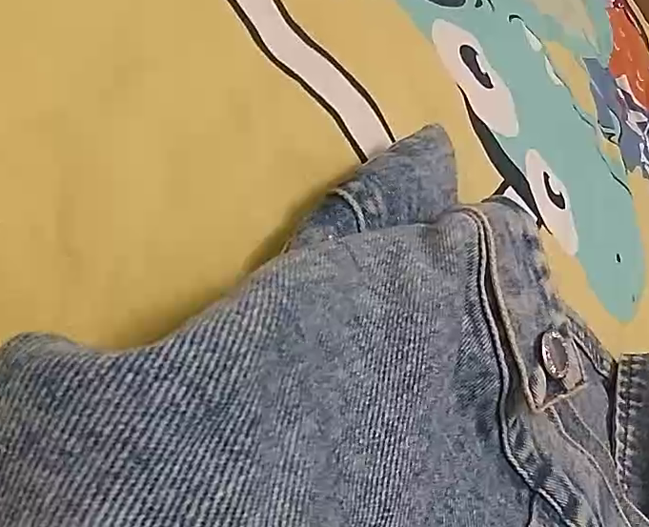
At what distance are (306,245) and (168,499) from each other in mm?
95

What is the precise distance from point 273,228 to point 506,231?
7.4 cm

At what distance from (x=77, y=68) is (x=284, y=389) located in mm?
114

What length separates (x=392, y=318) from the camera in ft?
0.46

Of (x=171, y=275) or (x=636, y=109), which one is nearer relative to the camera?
(x=171, y=275)

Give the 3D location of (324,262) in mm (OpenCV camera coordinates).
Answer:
(0, 0, 138)

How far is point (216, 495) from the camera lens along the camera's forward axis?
0.07 meters

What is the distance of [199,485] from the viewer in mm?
74

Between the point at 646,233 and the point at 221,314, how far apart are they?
0.61m

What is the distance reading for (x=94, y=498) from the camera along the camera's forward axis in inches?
2.57

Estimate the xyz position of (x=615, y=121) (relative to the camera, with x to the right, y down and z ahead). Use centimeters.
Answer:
(38.2, -21.4, 71.7)

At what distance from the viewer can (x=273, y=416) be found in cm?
9.3

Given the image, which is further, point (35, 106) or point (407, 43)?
point (407, 43)

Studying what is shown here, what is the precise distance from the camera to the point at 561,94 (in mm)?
524

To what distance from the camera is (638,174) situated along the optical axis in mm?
699

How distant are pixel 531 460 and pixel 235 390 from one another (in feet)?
0.45

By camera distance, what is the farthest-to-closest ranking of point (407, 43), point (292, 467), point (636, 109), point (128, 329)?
1. point (636, 109)
2. point (407, 43)
3. point (128, 329)
4. point (292, 467)

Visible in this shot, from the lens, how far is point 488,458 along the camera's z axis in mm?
168

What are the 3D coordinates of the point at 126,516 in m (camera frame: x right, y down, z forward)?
(-0.025, 0.030, 0.065)

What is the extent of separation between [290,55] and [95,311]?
136mm

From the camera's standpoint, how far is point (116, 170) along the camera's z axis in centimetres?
14.5

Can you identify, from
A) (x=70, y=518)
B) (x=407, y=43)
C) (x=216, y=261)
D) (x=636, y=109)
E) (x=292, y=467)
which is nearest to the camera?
(x=70, y=518)

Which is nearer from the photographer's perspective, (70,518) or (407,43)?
(70,518)
